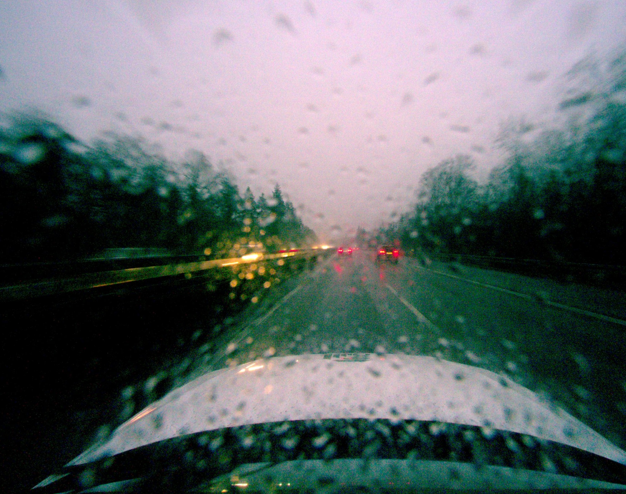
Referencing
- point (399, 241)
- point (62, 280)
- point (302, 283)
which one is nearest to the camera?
point (62, 280)

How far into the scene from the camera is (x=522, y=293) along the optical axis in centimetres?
837

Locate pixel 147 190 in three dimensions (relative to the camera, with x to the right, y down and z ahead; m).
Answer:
(-24.99, -8.56, 46.34)

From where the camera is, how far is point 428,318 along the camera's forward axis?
19.1 feet

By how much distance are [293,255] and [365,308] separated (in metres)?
16.2

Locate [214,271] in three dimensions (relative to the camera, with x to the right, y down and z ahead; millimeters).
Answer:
(-3100, 756, 9551)

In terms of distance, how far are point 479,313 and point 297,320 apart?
4009 mm

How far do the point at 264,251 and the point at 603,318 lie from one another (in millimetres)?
20779

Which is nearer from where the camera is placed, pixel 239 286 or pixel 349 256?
pixel 239 286

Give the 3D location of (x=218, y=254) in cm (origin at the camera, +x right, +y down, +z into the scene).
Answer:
(-284, 22, 909)

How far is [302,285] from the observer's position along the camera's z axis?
1151 centimetres

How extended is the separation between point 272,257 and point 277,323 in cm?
1082

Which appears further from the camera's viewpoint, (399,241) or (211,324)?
(399,241)

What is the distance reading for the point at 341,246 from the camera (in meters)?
36.5

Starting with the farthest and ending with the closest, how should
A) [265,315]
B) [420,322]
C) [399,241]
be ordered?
[399,241] > [265,315] > [420,322]

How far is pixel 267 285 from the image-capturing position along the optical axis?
36.9 feet

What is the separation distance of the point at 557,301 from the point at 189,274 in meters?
9.98

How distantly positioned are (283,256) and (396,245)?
10.3 meters

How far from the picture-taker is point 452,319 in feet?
18.3

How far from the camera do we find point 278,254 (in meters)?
17.7

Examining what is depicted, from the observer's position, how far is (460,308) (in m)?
6.45

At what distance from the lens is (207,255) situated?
832cm
